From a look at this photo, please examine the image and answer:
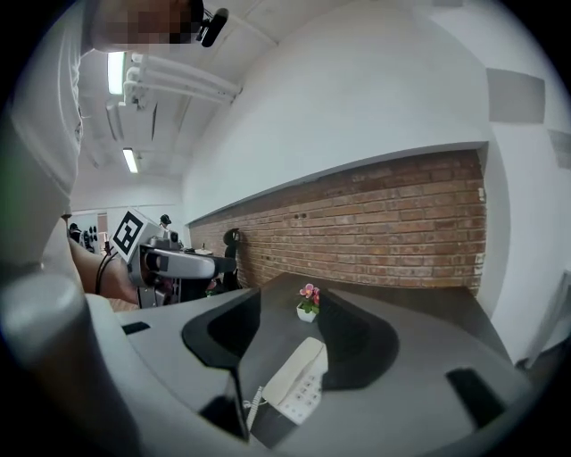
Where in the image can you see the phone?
(297, 379)

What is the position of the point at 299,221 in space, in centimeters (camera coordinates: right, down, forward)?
(7.0, -2.5, 96.9)

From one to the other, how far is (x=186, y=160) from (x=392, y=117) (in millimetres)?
4072

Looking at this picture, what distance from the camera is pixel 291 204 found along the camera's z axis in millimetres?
1001

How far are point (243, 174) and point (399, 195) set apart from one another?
3.868 ft

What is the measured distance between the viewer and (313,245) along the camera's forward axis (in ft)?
2.97

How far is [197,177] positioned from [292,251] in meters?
2.38

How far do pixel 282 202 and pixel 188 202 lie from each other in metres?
3.02

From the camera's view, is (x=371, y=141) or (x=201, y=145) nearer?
(x=371, y=141)

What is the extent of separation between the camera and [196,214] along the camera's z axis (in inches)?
91.94

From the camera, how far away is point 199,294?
14.4cm

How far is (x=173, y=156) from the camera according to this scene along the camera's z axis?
245.7cm

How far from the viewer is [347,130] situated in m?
0.56

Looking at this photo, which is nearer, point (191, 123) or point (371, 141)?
point (371, 141)

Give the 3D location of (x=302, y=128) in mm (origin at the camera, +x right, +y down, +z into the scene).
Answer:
(75, -592, 715)

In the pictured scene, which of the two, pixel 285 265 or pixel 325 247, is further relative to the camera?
pixel 285 265

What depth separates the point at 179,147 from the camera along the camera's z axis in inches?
87.90

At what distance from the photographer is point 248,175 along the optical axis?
1097 millimetres
